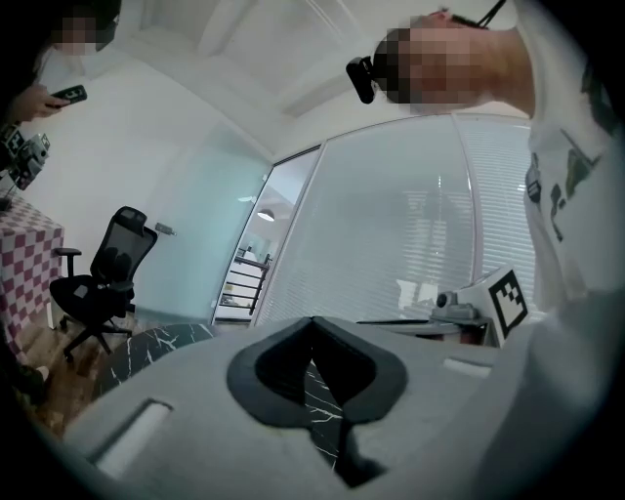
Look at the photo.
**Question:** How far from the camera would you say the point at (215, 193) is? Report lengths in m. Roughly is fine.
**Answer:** 1.43 metres

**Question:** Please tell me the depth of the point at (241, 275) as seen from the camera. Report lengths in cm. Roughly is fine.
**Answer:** 213 centimetres

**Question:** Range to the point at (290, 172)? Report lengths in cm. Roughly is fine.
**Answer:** 185 centimetres

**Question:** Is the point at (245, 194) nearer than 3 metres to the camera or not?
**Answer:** yes

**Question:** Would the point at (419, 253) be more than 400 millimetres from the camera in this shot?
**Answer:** yes

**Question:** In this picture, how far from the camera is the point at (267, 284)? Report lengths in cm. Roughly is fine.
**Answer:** 107 centimetres

